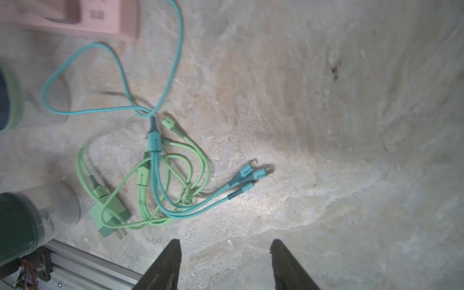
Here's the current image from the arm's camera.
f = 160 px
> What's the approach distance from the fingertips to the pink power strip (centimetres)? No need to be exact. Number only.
15
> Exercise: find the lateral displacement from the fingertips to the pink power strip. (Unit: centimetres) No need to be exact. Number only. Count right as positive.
-13
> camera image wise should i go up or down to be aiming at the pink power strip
up
